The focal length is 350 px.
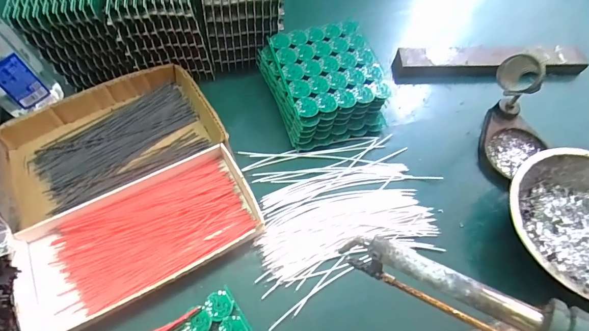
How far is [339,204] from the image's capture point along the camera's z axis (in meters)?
0.312

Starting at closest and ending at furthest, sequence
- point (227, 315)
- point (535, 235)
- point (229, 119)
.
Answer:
point (227, 315) → point (535, 235) → point (229, 119)

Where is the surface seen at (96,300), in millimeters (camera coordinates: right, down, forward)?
(-155, 106, 270)

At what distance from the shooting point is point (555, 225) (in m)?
0.292

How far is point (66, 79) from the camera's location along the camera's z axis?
1.176 ft

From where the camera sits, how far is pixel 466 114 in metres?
0.367

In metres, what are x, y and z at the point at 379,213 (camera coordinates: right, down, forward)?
(0.076, 0.043, 0.309)

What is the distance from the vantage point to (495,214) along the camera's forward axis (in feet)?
1.035

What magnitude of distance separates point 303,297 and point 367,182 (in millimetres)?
117

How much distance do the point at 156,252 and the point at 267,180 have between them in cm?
11.5

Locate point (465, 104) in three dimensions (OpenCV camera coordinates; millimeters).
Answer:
(184, -66, 373)

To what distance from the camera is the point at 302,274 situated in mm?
287

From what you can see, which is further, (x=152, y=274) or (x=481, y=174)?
(x=481, y=174)

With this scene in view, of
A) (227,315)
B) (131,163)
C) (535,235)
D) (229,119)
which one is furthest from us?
(229,119)

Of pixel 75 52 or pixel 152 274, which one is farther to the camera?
pixel 75 52

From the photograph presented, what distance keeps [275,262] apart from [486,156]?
226 millimetres

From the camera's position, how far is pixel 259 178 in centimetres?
33.0

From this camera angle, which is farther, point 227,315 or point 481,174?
point 481,174

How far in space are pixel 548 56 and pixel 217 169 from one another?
1.232ft

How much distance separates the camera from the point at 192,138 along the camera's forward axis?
341mm

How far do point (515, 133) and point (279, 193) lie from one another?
24.3 centimetres

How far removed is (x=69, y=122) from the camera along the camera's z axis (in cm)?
34.8

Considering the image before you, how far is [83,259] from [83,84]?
18.9cm
